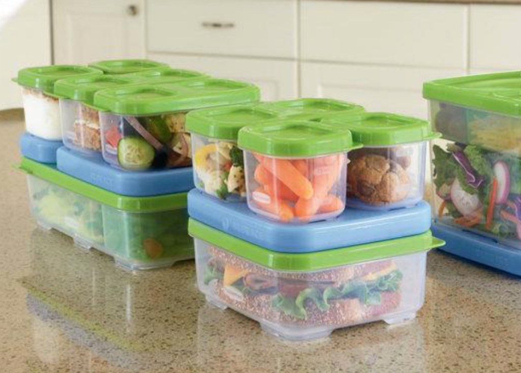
1. How far into the scene is the blue plastic tray seen at (313, 231), counting from the camera? Report lengths in meters.
1.31 meters
2. From this vantage point, how far off is point (346, 234)? Report lengths in meters.
1.32 meters
3. What is the distance between the camera and the baby carrot seen at (289, 176)? Report lengths in meters.
1.30 meters
4. The green plastic lid seen at (317, 256) — depth? Report lengths in meters.
1.31 meters
5. Could you figure out which of point (85, 141) and the stacked lunch container seen at (308, 213) is farther away?
Point (85, 141)
6. Give me the range from the camera to point (279, 200). Report lengths in meters.
1.31 meters
